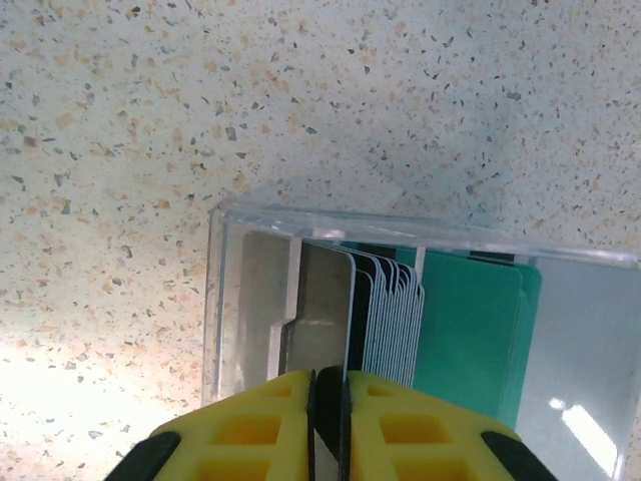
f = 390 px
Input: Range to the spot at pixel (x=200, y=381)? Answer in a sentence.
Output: It's roughly 14.3 cm from the lens.
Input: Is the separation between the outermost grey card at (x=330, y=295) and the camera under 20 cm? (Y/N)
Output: Y.
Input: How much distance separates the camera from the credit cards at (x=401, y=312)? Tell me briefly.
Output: About 9.4 cm from the camera.
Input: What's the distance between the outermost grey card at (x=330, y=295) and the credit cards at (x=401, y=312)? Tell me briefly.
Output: Just about 1.9 cm.
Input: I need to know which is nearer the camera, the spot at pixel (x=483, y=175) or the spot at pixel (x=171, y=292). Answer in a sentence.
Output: That's the spot at pixel (x=171, y=292).
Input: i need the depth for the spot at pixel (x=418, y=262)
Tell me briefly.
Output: 10.6 cm from the camera.
